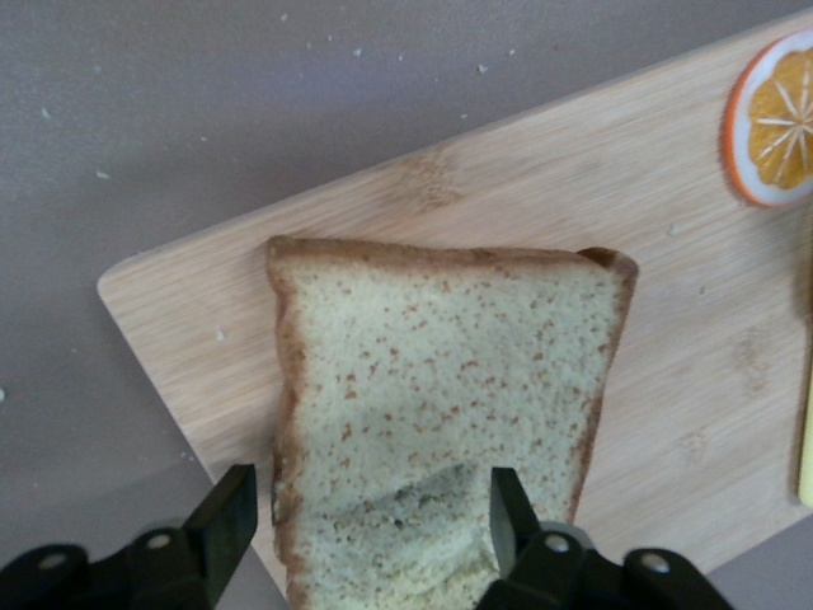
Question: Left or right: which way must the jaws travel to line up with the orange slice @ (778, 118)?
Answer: right

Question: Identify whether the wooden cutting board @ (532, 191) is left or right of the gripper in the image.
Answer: right

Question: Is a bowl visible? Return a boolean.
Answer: False

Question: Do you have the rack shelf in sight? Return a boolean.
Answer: False

